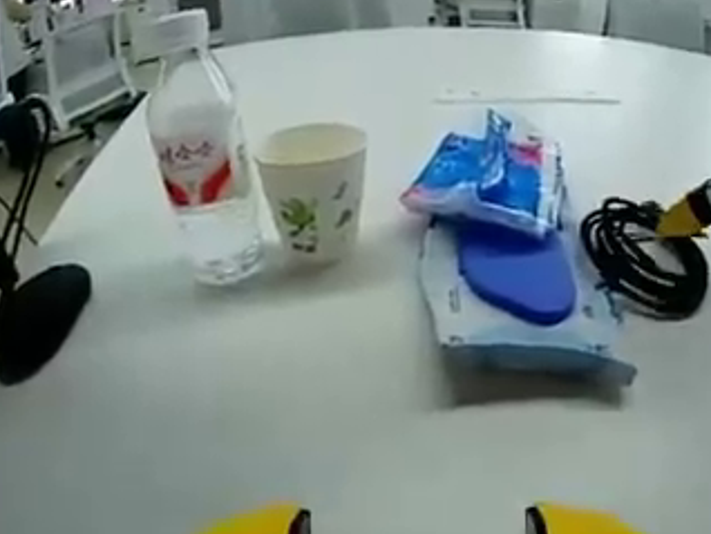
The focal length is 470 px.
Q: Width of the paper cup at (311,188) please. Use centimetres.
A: I'd estimate 6.1 cm.
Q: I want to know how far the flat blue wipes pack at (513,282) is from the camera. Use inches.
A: Somewhere near 11.2 in.
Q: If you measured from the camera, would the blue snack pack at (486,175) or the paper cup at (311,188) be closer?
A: the paper cup
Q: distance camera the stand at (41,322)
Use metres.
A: 0.241 m or so.
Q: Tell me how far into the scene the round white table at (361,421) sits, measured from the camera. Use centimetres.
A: I'd estimate 22.5 cm.
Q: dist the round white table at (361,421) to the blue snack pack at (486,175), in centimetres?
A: Roughly 18.9 cm in a straight line.
